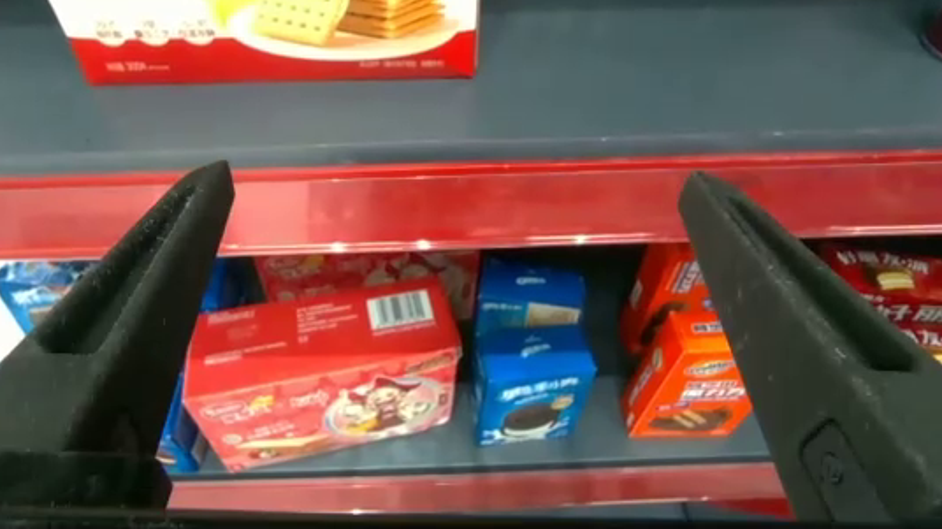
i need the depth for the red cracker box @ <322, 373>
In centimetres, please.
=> 47.4 cm.
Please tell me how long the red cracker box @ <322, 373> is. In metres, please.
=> 0.228 m.
